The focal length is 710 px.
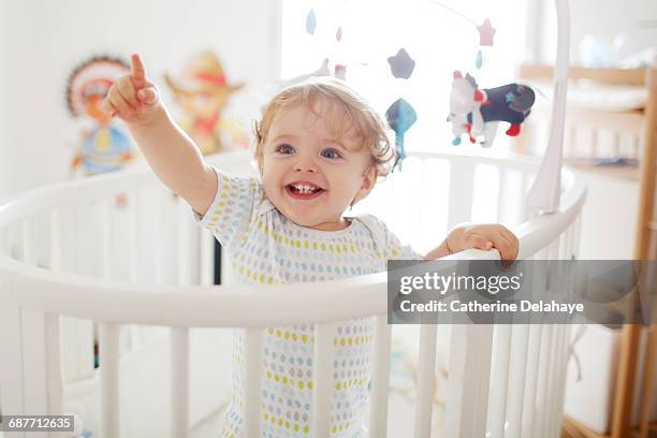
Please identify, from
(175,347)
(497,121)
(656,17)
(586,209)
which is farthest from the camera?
(656,17)

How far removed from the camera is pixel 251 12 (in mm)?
2211

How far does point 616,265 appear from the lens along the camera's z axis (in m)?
1.48

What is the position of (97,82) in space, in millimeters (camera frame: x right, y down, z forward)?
(-620, -367, 1910)

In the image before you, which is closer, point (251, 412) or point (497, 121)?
point (251, 412)

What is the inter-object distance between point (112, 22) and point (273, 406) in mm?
1371

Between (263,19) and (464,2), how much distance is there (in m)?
0.82

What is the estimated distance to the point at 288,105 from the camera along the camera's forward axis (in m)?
1.01

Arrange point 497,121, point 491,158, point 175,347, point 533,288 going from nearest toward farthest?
1. point 175,347
2. point 533,288
3. point 497,121
4. point 491,158

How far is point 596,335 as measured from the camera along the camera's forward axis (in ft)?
5.85

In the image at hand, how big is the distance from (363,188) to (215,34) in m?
1.22

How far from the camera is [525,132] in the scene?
2.24 meters

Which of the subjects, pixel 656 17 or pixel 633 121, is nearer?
pixel 633 121

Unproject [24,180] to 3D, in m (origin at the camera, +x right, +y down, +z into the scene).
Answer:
(-0.78, -0.10, 1.83)

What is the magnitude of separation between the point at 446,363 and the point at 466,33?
137 cm

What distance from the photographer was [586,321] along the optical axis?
52.9 inches

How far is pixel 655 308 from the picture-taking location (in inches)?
64.9

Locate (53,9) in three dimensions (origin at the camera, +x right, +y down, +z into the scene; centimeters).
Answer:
(-70, -53, 180)

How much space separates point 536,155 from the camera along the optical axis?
7.70 feet

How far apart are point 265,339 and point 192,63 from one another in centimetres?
137

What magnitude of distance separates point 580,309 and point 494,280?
433mm

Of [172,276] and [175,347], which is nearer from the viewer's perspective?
[175,347]

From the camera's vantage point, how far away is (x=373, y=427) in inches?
29.3
